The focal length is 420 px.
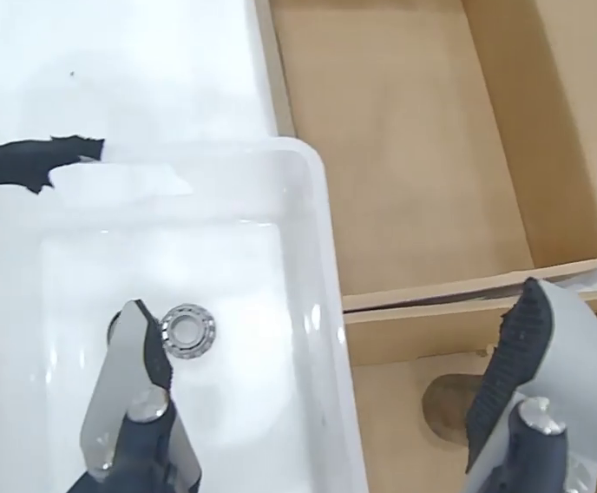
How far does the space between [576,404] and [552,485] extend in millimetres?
20

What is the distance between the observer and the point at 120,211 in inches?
11.42

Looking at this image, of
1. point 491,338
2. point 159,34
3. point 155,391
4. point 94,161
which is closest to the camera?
point 155,391

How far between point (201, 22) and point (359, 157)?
173mm

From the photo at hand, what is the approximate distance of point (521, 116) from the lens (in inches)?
13.51

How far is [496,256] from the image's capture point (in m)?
0.332

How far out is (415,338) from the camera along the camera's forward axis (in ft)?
0.884

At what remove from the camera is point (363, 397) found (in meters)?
0.293

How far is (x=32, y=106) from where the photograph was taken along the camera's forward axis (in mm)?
328

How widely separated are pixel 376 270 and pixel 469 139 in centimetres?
14.9

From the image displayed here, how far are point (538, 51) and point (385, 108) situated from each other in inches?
5.09

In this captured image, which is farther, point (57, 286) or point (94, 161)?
point (57, 286)

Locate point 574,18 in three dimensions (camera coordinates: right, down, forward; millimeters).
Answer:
(218, -183, 321)

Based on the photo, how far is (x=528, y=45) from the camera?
0.335m

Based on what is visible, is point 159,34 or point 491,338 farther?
point 159,34

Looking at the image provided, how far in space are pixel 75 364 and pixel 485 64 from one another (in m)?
0.414

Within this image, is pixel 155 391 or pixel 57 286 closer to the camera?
pixel 155 391

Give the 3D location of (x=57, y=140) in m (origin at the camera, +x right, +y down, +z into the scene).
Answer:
(-0.120, -0.052, 0.219)

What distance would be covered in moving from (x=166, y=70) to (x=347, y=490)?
0.330m

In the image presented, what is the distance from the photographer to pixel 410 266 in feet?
1.056

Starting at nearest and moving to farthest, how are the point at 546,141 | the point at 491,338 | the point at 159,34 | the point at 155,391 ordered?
the point at 155,391
the point at 491,338
the point at 546,141
the point at 159,34

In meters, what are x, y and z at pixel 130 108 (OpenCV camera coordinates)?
(-0.129, -0.105, 0.337)

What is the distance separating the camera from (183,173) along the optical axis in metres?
0.250
